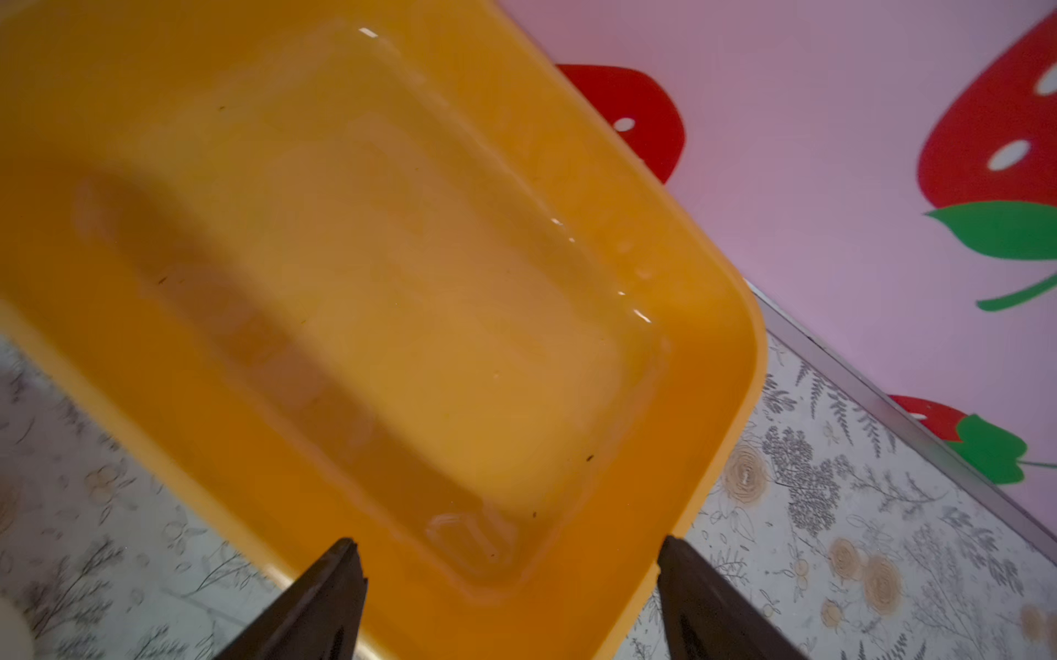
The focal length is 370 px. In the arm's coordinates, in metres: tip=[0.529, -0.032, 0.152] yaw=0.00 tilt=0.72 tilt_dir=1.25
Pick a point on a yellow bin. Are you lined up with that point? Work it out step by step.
Yellow bin: pixel (358, 278)
Where the gripper would land if lowered straight down: (457, 477)
Error right in the picture ≈ -0.064 m
Error up in the picture ≈ 0.110 m
Picture right, in the arm's axes = (cos(yaw), sin(yaw)) = (cos(0.00), sin(0.00)) = (1.000, 0.000)
Picture up, in the arm's axes = (-sin(yaw), cos(yaw)) = (0.000, 1.000)
Move = error right × picture right + error up × picture up = -0.064 × (1.000, 0.000) + 0.110 × (0.000, 1.000) = (-0.064, 0.110) m
Target = tip + move = (0.529, -0.032) + (-0.064, 0.110) = (0.465, 0.078) m
Length of the move = √((-0.064)² + 0.110²) = 0.127 m
Lined up (within 0.02 m)? 0.127 ≥ 0.02, so no
